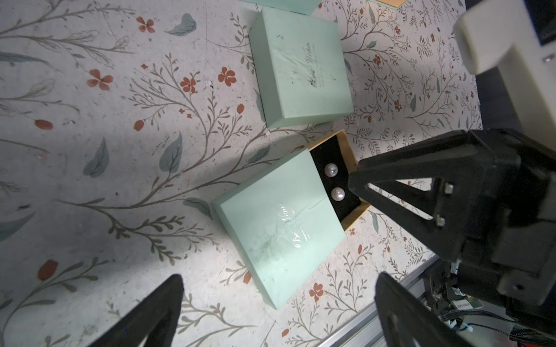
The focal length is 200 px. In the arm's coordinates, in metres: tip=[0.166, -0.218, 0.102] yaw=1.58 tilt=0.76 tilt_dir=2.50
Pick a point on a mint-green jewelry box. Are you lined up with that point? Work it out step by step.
Mint-green jewelry box: pixel (276, 214)
Going straight down, the gripper lands at: (232, 249)
Gap right in the image ≈ 0.030 m
Gap up in the image ≈ 0.026 m
Image right, in the arm's axes = (cos(yaw), sin(yaw)) = (cos(1.58), sin(1.58)) = (-0.009, 1.000)
Image up, in the arm's axes = (-sin(yaw), cos(yaw)) = (-1.000, -0.009)
Move = gap right × image right + gap up × image up = 0.030 × (-0.009, 1.000) + 0.026 × (-1.000, -0.009) = (-0.026, 0.030) m
Goal = tip + move = (0.166, -0.218) + (-0.026, 0.030) = (0.140, -0.188) m
Length of the move = √((-0.026)² + 0.030²) = 0.040 m
Lined up (within 0.02 m)? 0.040 ≥ 0.02, so no
